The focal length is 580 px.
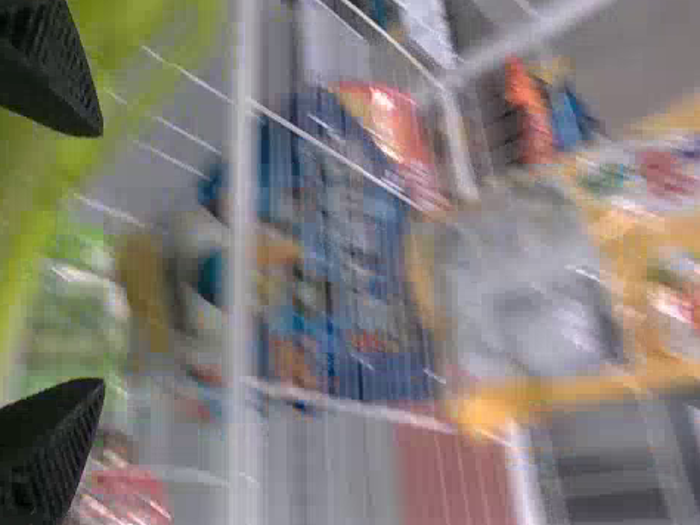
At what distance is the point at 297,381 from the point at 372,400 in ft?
0.185

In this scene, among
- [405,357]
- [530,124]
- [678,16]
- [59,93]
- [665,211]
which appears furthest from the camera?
[678,16]

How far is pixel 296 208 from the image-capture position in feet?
1.532

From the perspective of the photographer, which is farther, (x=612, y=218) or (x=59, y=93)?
(x=612, y=218)

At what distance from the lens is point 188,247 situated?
48.8cm

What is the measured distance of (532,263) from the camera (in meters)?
0.368

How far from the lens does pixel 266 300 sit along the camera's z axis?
44.8cm

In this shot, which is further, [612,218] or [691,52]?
[691,52]

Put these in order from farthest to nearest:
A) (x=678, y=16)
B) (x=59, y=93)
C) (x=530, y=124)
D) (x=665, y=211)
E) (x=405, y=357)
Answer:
(x=678, y=16)
(x=530, y=124)
(x=405, y=357)
(x=665, y=211)
(x=59, y=93)

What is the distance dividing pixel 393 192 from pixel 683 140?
20.1cm

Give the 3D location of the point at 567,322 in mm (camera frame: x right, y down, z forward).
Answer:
(128, 35, 348)

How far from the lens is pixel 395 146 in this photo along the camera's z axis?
0.493m

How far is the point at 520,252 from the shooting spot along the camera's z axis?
37.6 centimetres

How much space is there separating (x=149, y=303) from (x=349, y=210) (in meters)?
0.195

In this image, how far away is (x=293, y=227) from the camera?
0.461 metres

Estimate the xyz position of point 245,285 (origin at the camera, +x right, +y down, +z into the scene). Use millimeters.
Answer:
(-49, 11, 270)

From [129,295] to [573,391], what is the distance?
0.378m

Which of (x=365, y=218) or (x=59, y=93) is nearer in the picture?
(x=59, y=93)

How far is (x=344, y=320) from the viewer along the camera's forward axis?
1.413 feet

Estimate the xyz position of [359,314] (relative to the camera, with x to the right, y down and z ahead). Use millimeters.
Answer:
(7, 39, 434)

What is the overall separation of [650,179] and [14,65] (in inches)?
14.03

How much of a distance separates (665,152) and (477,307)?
0.153 m

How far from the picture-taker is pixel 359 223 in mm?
454
